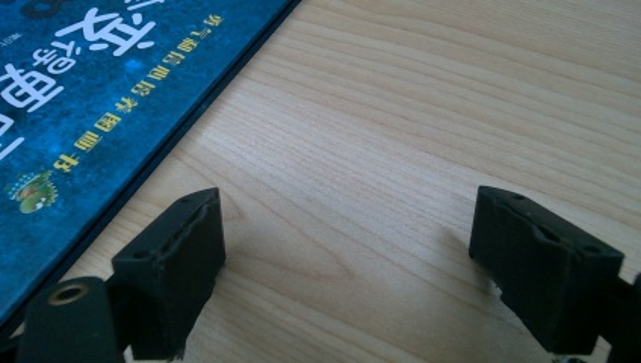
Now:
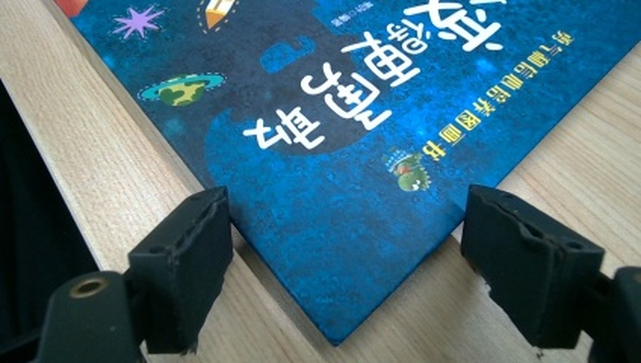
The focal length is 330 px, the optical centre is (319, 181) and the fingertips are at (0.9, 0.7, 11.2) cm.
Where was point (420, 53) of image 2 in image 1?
[67, 70]
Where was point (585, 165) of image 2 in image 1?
[239, 128]
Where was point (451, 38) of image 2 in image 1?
[102, 48]
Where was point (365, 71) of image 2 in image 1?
[1, 105]
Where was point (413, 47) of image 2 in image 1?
[60, 67]
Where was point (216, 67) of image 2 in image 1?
out of view
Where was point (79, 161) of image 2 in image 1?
out of view
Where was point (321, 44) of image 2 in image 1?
out of view
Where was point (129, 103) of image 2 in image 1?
out of view
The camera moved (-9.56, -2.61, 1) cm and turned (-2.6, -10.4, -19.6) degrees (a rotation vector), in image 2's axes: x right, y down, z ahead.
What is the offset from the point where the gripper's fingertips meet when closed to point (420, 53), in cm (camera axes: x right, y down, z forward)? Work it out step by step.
Same point in image 1: (67, 70)
Lens distortion: small
With the camera's turn undone = (67, 70) rotated by (2.6, 10.4, 19.6) degrees = (194, 2)
Disparity in x = 194 − 420 = -226 px
Pixels from centre = 194 − 319 = -125 px
Depth = (focal length × move right − pixels from centre × move ahead) ÷ disparity = (330 × (-9.56) − (-125) × 1) ÷ (-226) = (-3154.8 − (-125)) ÷ (-226) = -3029.8 ÷ (-226) = 13.4 cm
Right of the camera = (x − centre x) × depth ÷ focal length = (420 − 319) × 13.4 ÷ 330 = 4.1 cm
Down from the camera = (y − centre y) × depth ÷ focal length = (53 − 181) × 13.4 ÷ 330 = -5.2 cm
From the fingertips = (right, down, depth) − fingertips = (4.1, -5.2, 13.4) − (0.9, 0.7, 11.2) = (3.2, -5.9, 2.2) cm
Is that point where the fingertips would close? no
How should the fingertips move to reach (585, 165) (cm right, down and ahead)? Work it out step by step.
Same point in image 1: (239, 128)
Lens distortion: small
With the camera's turn undone = (239, 128) rotated by (2.6, 10.4, 19.6) degrees = (323, 101)
Disparity in x = 323 − 585 = -262 px
Pixels from centre = 323 − 319 = 4 px
Depth = (focal length × move right − pixels from centre × move ahead) ÷ disparity = (330 × (-9.56) − 4 × 1) ÷ (-262) = (-3154.8 − 4) ÷ (-262) = -3158.8 ÷ (-262) = 12.1 cm
Right of the camera = (x − centre x) × depth ÷ focal length = (585 − 319) × 12.1 ÷ 330 = 9.8 cm
Down from the camera = (y − centre y) × depth ÷ focal length = (165 − 181) × 12.1 ÷ 330 = -0.6 cm
From the fingertips = (right, down, depth) − fingertips = (9.8, -0.6, 12.1) − (0.9, 0.7, 11.2) = (8.9, -1.3, 0.9) cm
Is that point where the fingertips would close? no
